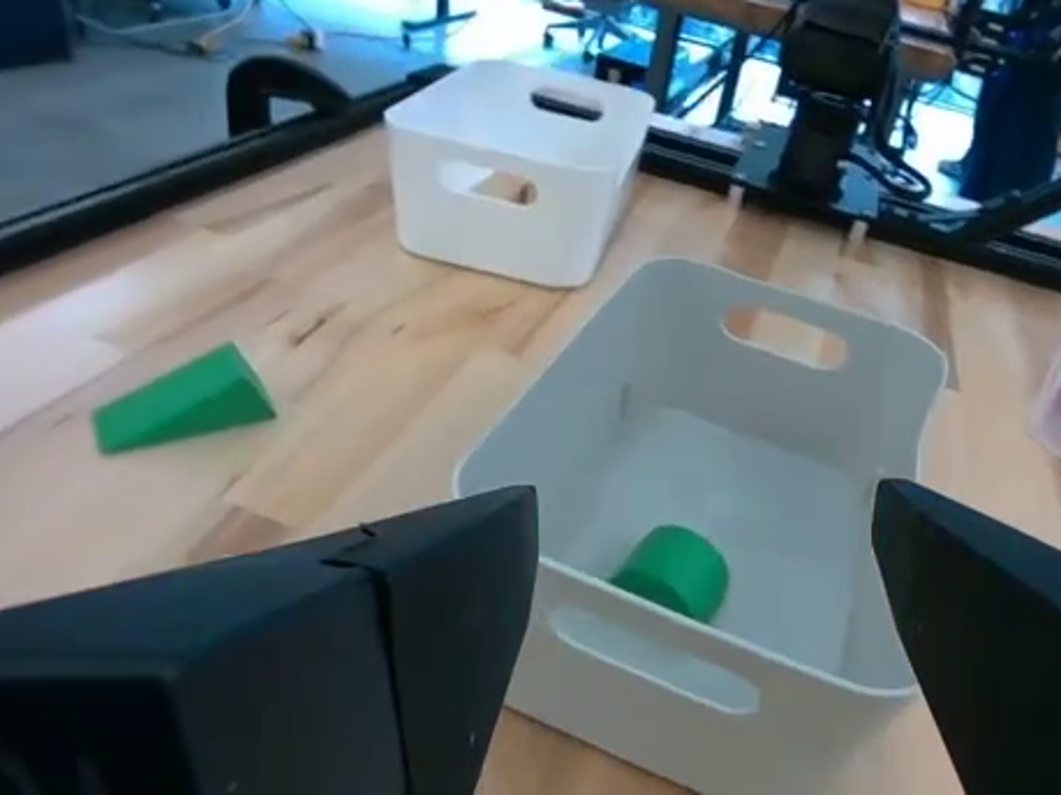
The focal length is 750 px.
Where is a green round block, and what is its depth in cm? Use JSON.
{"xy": [671, 569], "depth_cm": 27.2}
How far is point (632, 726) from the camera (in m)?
0.221
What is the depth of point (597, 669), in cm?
21.0
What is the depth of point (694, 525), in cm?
32.3
